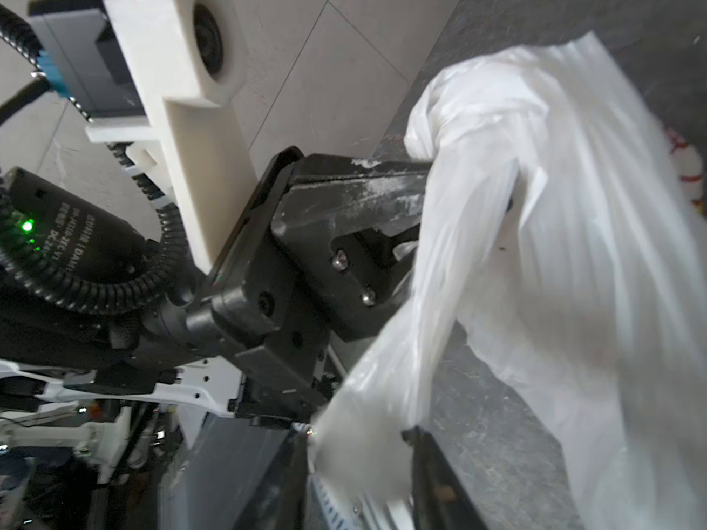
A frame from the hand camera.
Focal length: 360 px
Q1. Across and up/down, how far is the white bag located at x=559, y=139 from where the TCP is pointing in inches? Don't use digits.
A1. right: two inches, then up: three inches

